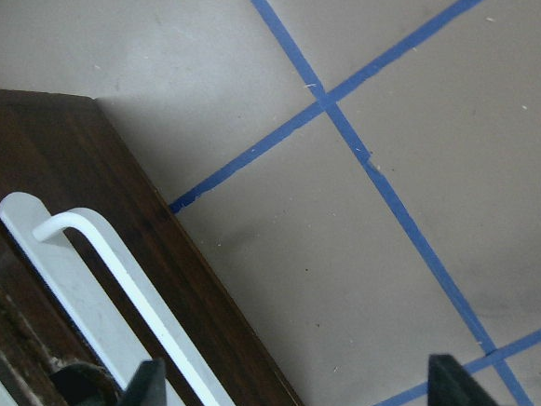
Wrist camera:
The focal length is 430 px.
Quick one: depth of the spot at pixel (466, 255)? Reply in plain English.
32.9 centimetres or so.
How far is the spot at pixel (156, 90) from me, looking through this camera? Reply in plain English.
34.8 centimetres or so.
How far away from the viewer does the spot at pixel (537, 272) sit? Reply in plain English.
The camera is 32.2 centimetres from the spot at pixel (537, 272).
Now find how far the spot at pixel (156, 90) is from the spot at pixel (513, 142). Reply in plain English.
Around 27.0 centimetres, point to point.
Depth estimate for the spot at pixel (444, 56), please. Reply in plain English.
It's about 30.6 centimetres away.
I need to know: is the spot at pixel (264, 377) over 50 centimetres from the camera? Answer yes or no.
no
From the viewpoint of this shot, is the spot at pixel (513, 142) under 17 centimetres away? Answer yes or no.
no
